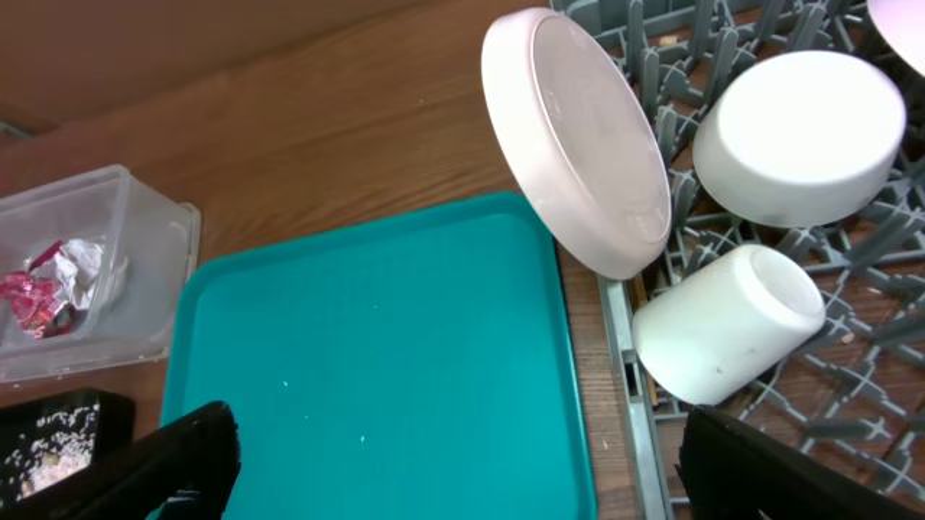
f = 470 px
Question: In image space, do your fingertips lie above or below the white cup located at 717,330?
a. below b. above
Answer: a

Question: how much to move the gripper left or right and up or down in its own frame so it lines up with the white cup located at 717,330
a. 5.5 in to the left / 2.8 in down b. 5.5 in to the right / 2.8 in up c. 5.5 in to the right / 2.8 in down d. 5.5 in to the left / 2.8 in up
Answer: c

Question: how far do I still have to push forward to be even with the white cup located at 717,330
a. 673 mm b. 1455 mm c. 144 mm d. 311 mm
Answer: c

